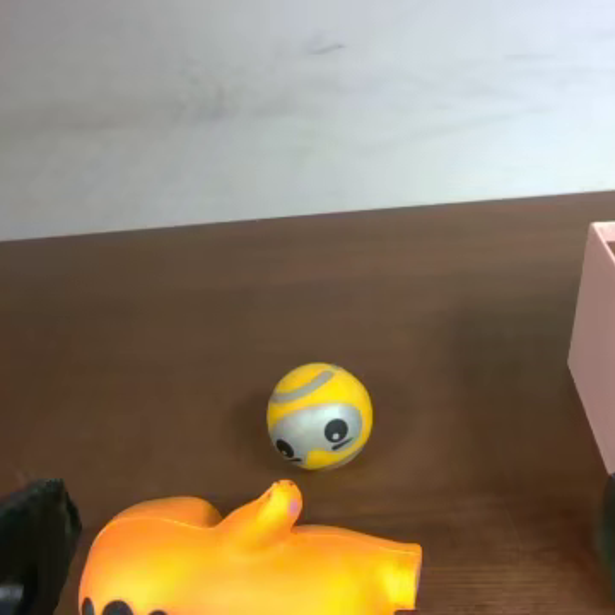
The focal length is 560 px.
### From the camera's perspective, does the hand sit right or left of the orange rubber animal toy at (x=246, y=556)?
right

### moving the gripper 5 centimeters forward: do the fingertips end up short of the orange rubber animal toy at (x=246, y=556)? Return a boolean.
true

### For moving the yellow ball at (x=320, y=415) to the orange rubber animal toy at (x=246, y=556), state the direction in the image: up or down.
down

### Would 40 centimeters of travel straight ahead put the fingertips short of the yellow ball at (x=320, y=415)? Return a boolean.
false

